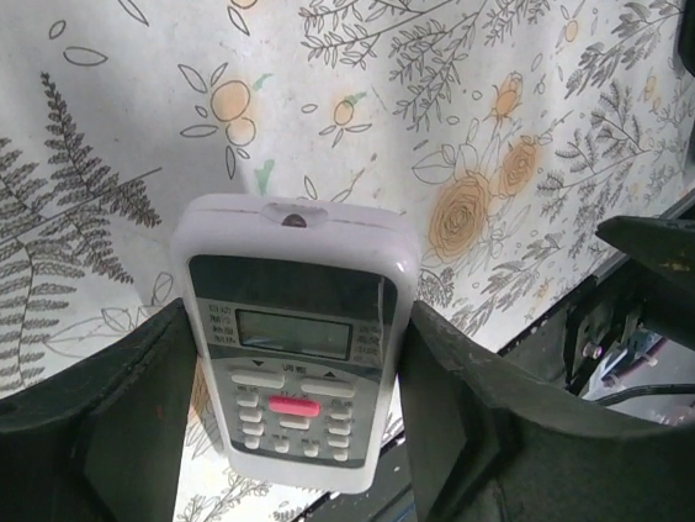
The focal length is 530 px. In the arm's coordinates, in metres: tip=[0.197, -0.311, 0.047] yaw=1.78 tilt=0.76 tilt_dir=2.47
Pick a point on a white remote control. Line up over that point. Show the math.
White remote control: pixel (296, 269)
Going straight down, the gripper lands at: (304, 311)
Error right in the picture: about -0.020 m
Error up in the picture: about 0.030 m
Picture right, in the arm's axes = (cos(yaw), sin(yaw)) = (cos(1.78), sin(1.78)) = (-0.208, 0.978)
Picture up, in the arm's axes = (-sin(yaw), cos(yaw)) = (-0.978, -0.208)
Move = error right * picture right + error up * picture up = -0.020 * (-0.208, 0.978) + 0.030 * (-0.978, -0.208) = (-0.025, -0.026) m
Goal = tip + move = (0.197, -0.311) + (-0.025, -0.026) = (0.172, -0.337) m
Distance to move = sqrt((-0.025)^2 + (-0.026)^2) = 0.036 m
Lined up before moving (within 0.02 m)? 0.036 >= 0.02, so no
